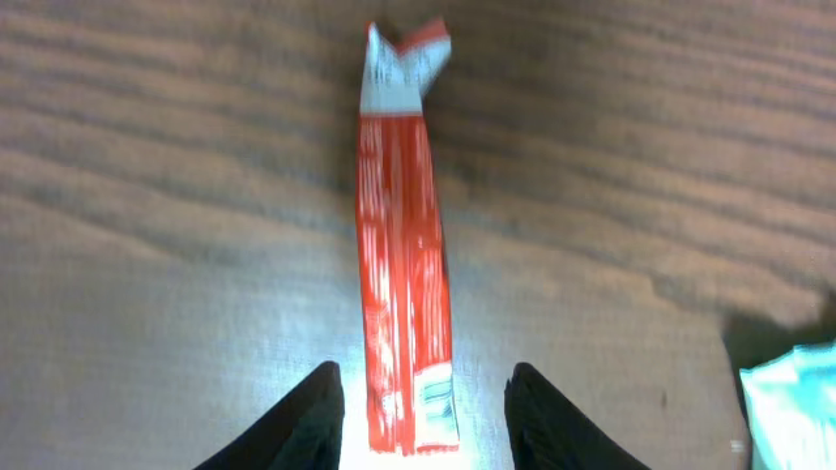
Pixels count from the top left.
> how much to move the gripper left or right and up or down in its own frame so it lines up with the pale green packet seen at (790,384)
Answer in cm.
13.4 cm right; 4.2 cm down.
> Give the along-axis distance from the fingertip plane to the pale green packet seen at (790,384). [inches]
1.6 in.
